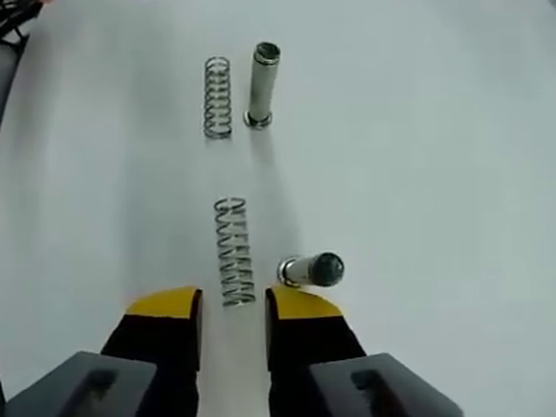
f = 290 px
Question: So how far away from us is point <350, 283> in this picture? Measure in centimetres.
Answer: 15.0cm.

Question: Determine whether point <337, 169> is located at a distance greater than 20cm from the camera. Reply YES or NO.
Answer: NO.

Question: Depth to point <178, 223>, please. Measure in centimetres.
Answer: 14.5cm.

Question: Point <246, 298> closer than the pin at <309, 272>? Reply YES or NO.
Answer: NO.

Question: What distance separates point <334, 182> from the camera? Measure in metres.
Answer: 0.163m.

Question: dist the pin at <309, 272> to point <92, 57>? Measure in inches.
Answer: 8.1in.

